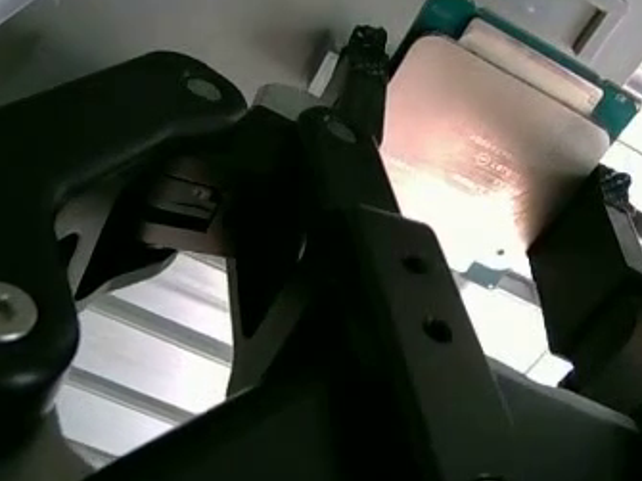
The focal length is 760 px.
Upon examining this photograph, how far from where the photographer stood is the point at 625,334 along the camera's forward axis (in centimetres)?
11.5

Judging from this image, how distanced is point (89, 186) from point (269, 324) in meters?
0.028

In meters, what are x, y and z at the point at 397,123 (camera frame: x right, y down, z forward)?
(0.014, -0.021, 0.138)

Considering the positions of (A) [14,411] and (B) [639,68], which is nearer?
(A) [14,411]

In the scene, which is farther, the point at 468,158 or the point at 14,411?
the point at 468,158

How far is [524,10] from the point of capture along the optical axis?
17.9 centimetres

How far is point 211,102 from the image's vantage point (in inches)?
4.19

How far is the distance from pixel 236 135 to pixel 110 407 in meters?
0.222

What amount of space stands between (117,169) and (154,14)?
0.123 m

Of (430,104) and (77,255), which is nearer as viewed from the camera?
(77,255)

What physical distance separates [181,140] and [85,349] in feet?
0.677

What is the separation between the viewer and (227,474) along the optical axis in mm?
66

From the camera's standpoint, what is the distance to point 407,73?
0.132 metres

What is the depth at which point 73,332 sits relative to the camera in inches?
2.75

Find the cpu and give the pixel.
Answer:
(487,148)

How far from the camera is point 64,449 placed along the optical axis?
7.0 cm

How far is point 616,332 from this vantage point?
11.9 cm

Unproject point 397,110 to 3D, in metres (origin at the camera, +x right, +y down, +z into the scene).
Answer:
(0.014, -0.024, 0.136)
